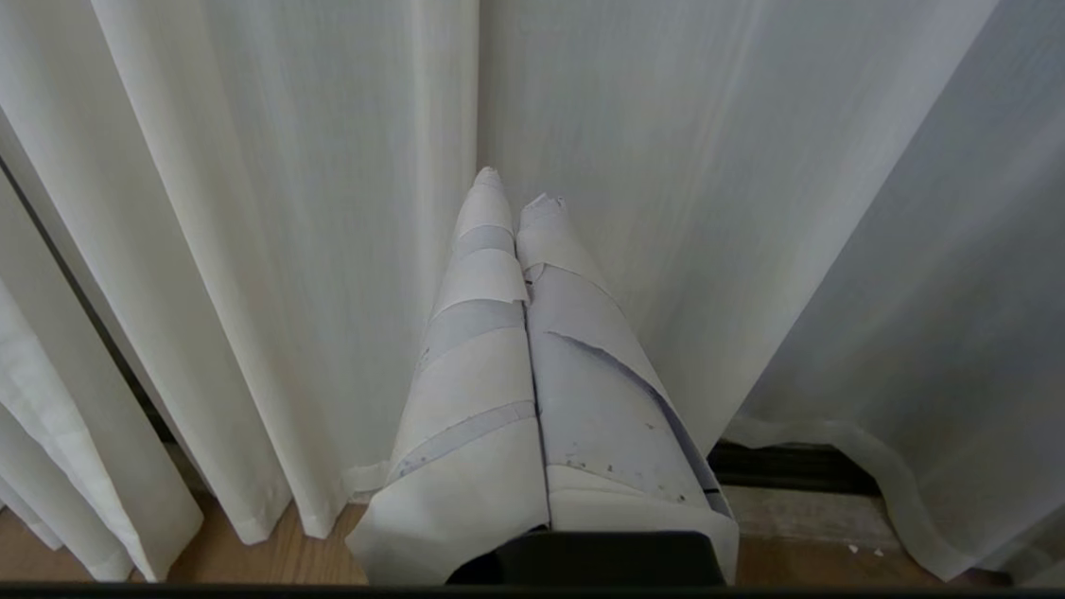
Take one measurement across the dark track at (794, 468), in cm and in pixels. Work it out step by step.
Physical size ≈ 7.3 cm
Opposite edges: (793, 490), (796, 444)
Size in the image = √((796 - 793)² + (490 - 444)²) = 46 px
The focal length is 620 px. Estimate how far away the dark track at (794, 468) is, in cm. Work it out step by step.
Depth = focal length · physical size / size in the image = 620 · 7.3 / 46 = 98.4 cm
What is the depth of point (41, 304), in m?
0.597
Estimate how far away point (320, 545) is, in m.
0.944
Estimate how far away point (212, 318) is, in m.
0.694
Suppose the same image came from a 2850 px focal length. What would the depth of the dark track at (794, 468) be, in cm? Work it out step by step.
Depth = focal length · physical size / size in the image = 2850 · 7.3 / 46 = 452.3 cm
